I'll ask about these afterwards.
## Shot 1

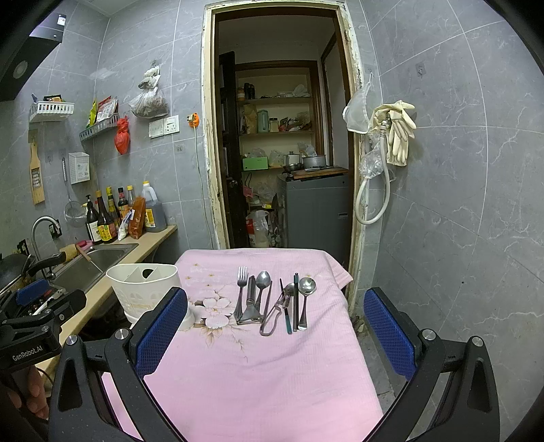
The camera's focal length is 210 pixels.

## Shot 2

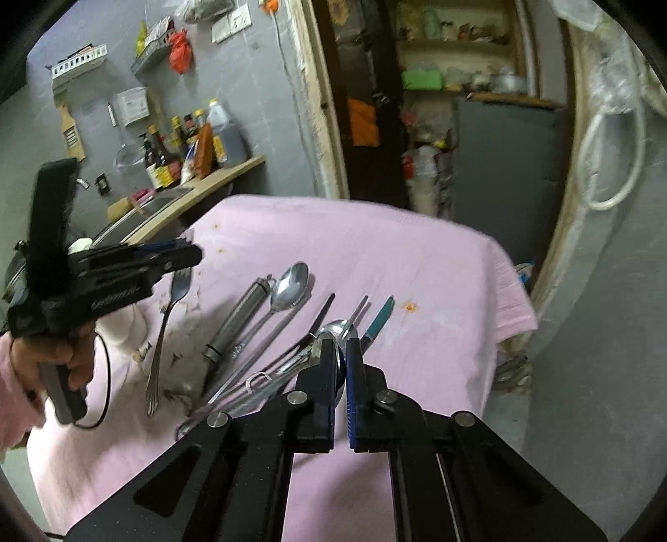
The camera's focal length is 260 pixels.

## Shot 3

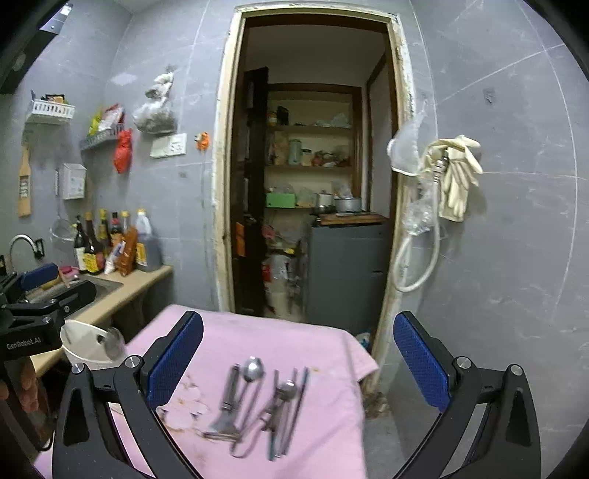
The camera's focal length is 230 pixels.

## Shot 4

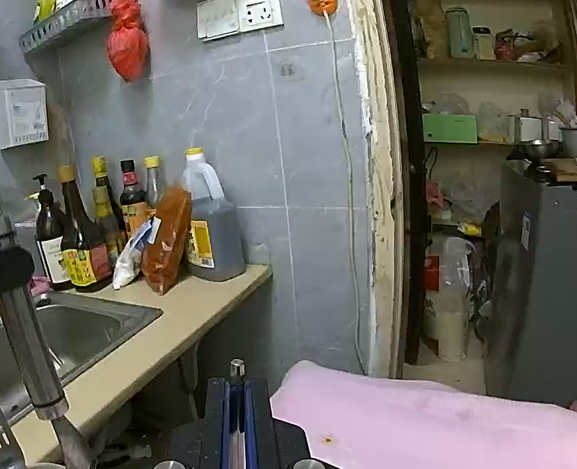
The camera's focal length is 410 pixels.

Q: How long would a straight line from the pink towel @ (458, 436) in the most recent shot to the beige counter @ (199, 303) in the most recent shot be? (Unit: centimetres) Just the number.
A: 46.9
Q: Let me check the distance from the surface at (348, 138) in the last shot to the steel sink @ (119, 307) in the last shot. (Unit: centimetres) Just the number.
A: 50.0
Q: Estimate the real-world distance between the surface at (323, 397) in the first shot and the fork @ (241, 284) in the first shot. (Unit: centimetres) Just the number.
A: 34.3
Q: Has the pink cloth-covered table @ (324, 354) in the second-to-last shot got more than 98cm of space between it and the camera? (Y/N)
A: N
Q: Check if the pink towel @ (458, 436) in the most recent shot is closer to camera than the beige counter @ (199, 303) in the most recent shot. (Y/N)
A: Y
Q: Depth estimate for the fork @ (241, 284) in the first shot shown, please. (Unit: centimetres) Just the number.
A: 51.1
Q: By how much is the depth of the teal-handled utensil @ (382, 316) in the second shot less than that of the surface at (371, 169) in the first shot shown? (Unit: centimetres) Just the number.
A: 54.7
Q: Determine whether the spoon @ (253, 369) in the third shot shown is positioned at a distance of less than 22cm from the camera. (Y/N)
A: N
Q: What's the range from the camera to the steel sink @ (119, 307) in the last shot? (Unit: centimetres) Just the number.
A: 67.6
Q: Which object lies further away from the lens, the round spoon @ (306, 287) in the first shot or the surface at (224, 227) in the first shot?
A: surface at (224, 227) in the first shot
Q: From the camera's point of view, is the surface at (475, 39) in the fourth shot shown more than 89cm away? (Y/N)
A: Y
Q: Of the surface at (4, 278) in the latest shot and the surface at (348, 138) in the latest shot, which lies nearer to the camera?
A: surface at (4, 278) in the latest shot
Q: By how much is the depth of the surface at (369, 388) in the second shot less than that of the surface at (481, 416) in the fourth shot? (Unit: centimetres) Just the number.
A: 26.4
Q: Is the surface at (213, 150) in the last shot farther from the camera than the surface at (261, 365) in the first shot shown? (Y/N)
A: Y
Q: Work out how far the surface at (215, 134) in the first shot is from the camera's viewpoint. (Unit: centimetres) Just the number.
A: 87.0
